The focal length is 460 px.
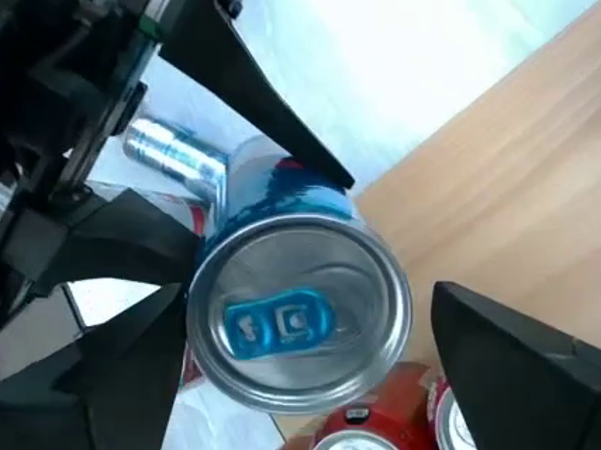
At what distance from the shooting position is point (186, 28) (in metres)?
0.120

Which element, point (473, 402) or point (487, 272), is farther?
point (487, 272)

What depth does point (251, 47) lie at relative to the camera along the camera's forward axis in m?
0.436

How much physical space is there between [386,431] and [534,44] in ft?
0.939

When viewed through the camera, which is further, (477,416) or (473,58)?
(473,58)

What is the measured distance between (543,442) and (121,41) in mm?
141

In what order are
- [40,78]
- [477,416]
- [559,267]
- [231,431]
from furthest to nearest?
[231,431]
[559,267]
[40,78]
[477,416]

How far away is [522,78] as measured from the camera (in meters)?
0.296

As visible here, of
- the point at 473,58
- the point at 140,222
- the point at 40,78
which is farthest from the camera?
the point at 473,58

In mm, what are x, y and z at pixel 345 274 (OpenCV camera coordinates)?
(10, 11, 103)

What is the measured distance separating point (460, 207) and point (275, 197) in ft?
0.728

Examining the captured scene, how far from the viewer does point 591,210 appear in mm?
277

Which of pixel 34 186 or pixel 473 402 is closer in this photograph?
pixel 473 402

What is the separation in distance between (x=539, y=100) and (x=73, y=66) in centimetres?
27.0

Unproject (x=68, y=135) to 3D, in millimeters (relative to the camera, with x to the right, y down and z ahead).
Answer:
(-70, -27, 133)

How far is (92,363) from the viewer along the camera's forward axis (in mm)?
63

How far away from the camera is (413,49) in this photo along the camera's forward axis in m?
0.371

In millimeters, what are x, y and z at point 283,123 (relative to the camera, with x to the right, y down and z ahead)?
(-5, -32, 142)

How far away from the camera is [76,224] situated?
0.470ft

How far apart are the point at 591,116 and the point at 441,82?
112 millimetres

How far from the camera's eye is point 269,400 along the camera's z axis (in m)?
0.109

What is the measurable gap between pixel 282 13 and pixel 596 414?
42.8 centimetres

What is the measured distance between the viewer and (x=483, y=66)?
34.8 centimetres
